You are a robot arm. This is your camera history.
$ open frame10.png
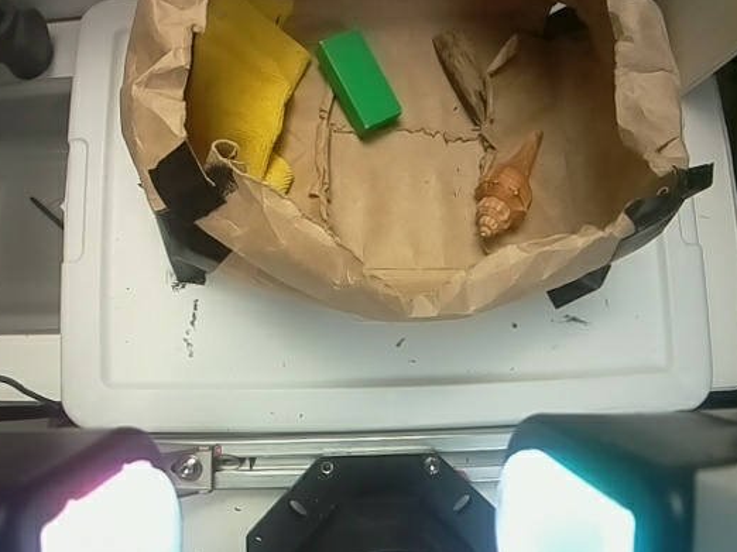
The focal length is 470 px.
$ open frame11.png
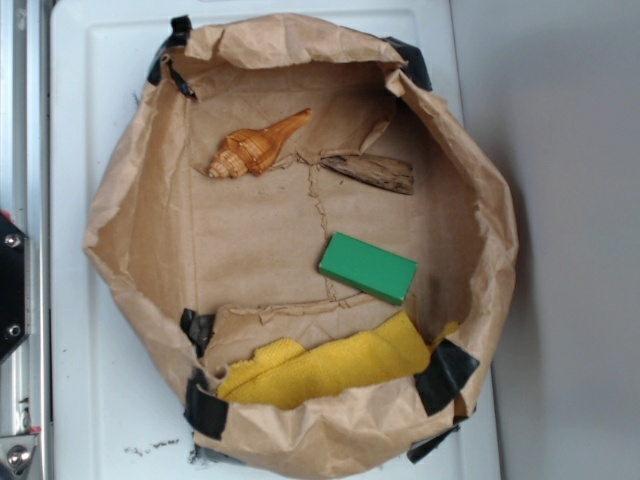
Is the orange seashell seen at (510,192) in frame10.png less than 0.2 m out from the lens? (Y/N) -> N
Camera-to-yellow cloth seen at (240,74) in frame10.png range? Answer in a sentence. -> The distance between the lens and the yellow cloth seen at (240,74) in frame10.png is 0.266 m.
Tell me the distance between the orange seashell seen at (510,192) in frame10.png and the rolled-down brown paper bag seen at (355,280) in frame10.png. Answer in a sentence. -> Going straight from the orange seashell seen at (510,192) in frame10.png to the rolled-down brown paper bag seen at (355,280) in frame10.png covers 0.153 m.
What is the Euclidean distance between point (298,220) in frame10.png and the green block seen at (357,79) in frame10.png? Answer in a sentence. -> The direct distance between point (298,220) in frame10.png and the green block seen at (357,79) in frame10.png works out to 0.157 m.
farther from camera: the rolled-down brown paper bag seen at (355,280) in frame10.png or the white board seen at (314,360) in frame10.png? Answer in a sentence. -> Comparing how far the rolled-down brown paper bag seen at (355,280) in frame10.png and the white board seen at (314,360) in frame10.png are from the camera, the farther is the white board.
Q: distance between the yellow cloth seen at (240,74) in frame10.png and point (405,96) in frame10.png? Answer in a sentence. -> distance from the yellow cloth seen at (240,74) in frame10.png to point (405,96) in frame10.png is roughly 0.106 m
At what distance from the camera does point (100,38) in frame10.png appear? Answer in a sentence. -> The range from the camera to point (100,38) in frame10.png is 0.294 m.
